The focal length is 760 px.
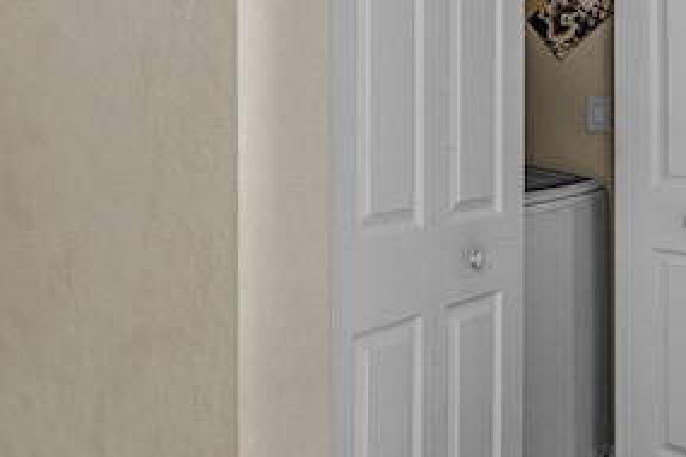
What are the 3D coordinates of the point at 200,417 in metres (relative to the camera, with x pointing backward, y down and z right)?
(-1.31, 0.32, -0.25)

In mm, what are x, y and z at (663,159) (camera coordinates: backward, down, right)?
(-2396, -214, 909)

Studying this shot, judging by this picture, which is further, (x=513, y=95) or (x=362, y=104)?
(x=513, y=95)

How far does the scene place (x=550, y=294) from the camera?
242cm

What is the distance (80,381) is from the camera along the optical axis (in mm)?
1579

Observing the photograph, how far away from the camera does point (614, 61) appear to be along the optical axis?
2.47 m

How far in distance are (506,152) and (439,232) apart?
1.04 feet

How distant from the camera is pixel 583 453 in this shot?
2.65 meters

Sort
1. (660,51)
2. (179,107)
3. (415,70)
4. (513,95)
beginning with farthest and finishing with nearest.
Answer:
(660,51)
(513,95)
(415,70)
(179,107)

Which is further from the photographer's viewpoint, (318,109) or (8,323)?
(8,323)

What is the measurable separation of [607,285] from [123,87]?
1899 millimetres

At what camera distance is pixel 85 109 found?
58.2 inches

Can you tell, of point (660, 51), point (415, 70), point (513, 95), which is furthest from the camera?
point (660, 51)

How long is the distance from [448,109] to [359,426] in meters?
0.66

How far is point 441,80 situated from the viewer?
161cm

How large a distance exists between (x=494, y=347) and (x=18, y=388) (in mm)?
1129

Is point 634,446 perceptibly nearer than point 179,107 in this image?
No

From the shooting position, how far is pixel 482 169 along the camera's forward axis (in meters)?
1.77

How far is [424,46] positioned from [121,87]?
616 millimetres

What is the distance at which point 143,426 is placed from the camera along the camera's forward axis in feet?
4.72

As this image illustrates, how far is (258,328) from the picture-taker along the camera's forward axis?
4.07ft

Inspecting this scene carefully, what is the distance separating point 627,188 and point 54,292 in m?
1.72

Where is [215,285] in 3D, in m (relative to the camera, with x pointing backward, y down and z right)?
(-1.25, 0.09, -0.21)
